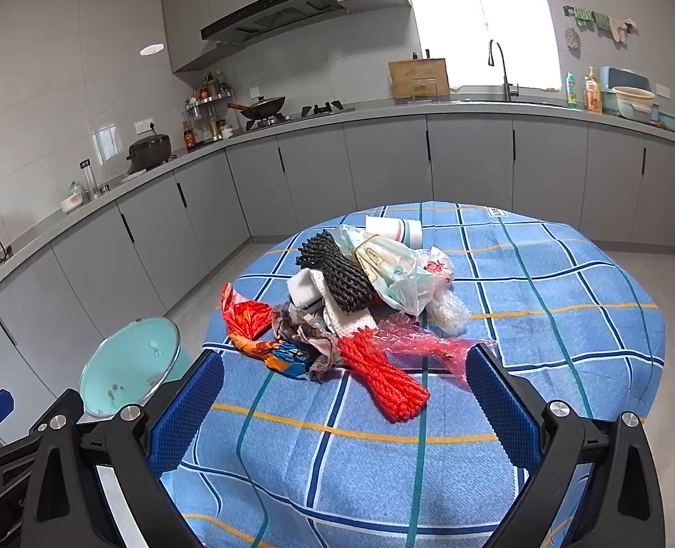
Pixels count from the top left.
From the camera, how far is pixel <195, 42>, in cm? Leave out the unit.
149.1
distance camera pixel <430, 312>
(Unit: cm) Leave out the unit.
31.4
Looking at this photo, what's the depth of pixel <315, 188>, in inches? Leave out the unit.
65.8
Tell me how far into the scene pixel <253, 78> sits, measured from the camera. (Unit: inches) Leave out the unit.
74.7
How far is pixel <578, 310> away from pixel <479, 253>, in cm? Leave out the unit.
19.0
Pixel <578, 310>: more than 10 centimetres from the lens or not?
yes
